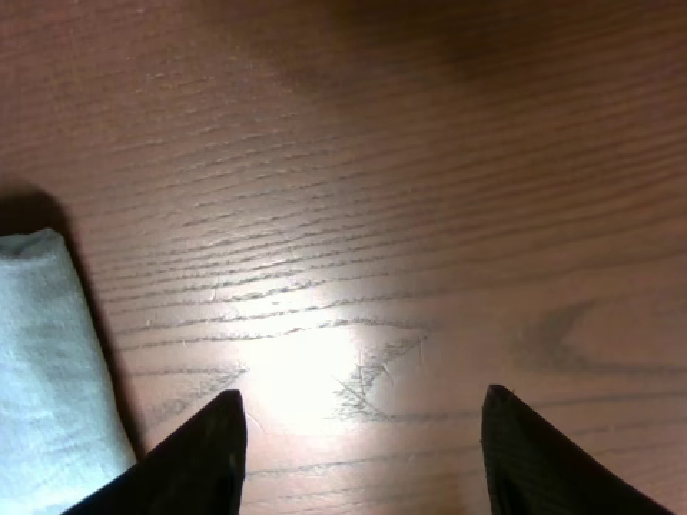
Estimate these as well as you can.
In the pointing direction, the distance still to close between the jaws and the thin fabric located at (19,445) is 0.066 m.
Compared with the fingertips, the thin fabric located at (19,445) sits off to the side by 0.140 m to the left.
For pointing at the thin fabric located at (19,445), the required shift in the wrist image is down.
